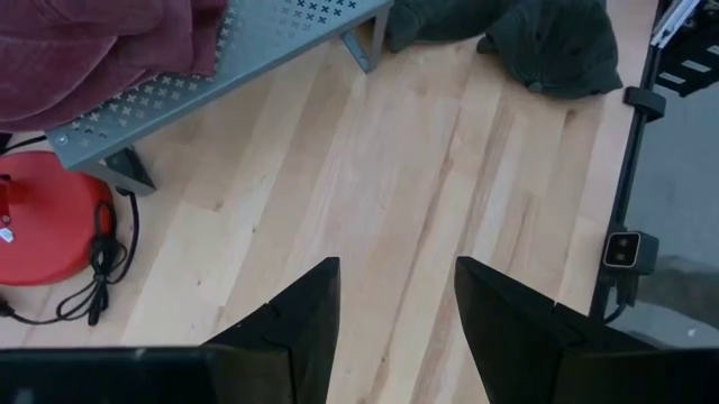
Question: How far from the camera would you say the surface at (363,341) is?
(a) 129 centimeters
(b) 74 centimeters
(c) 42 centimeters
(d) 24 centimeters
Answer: (c) 42 centimeters

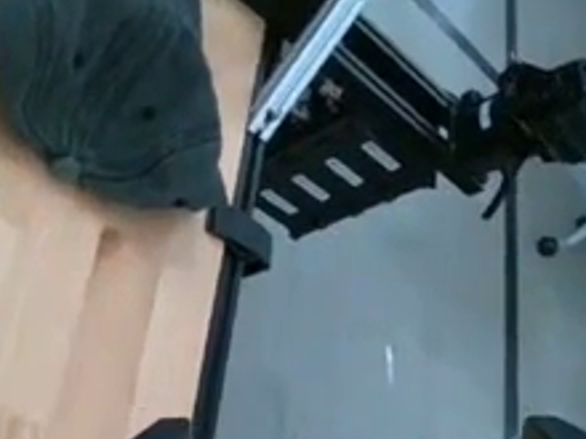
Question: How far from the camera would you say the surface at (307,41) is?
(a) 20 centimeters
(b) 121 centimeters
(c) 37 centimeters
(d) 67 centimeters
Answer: (d) 67 centimeters

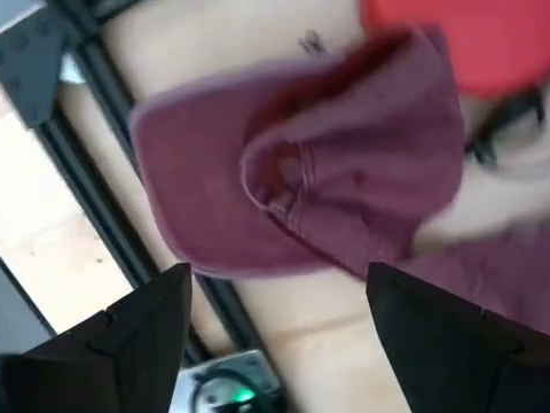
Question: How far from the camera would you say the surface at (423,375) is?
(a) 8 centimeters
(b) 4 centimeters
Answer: (a) 8 centimeters

